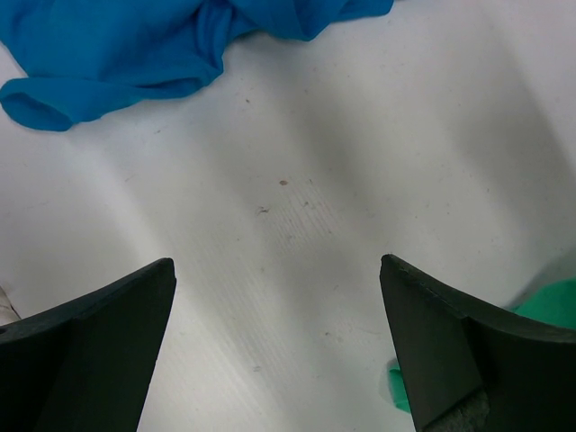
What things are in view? A blue cloth, part of a green cloth-like item, a scuffed white surface and two black gripper fingers.
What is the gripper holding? Nothing; it's empty.
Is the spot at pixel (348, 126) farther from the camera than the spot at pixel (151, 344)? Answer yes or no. Yes
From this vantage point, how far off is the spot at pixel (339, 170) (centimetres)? ~29.2cm
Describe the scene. Two dark gripper fingers reach in from the bottom corners over a white surface with small brown marks and scuffs. A crumpled blue cloth lies along the top left, and part of a green item that looks like fabric shows at the lower right, partly hidden by a finger. The middle of the surface is clear.
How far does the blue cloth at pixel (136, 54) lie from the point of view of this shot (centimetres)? ~20.8cm
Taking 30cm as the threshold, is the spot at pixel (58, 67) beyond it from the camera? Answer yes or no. No
